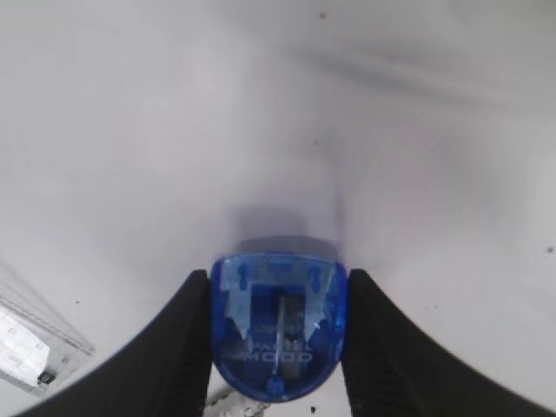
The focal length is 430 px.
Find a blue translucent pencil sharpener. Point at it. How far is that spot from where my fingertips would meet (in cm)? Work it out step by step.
Where the fingertips would meet: pixel (275, 281), depth ≈ 12.1 cm
Blue translucent pencil sharpener: pixel (279, 301), depth ≈ 10.5 cm
Ahead = object depth - fingertip depth = 10.5 - 12.1 = -1.6 cm
Right of the fingertips ≈ 0.1 cm
Down from the fingertips ≈ 0.2 cm
Straight-line distance = √(ahead² + right² + down²) = √((-1.6)² + 0.1² + 0.2²) = 1.6 cm
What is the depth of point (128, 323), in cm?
12.9
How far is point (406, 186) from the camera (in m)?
0.110
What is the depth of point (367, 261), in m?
0.120
